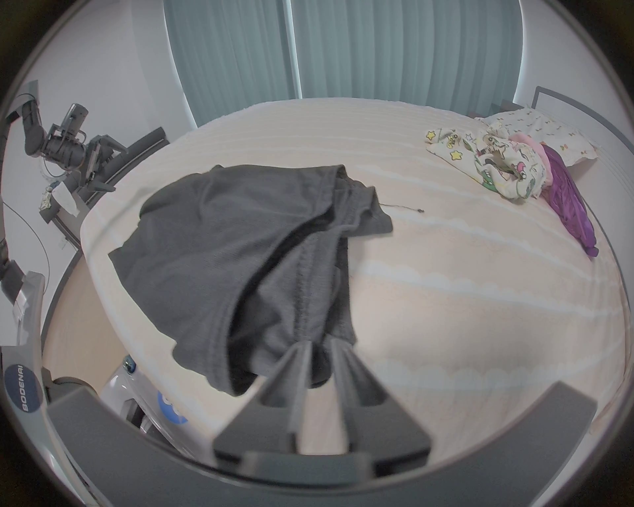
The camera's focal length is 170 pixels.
Of the pair the spot at <475, 252> and the spot at <418, 314>, the one farther out is the spot at <475, 252>.
Seen from the camera, the spot at <441, 354> lies at a depth of 9.0 centimetres.
In camera coordinates, the spot at <245, 190> has a depth of 14.9 centimetres.
The spot at <459, 350> lies at roughly 8.8 centimetres from the camera.
The real-world distance between the spot at <355, 215> and the spot at <441, 354> is approximately 12.2 centimetres.
The spot at <355, 215> is at a depth of 13.9 centimetres.
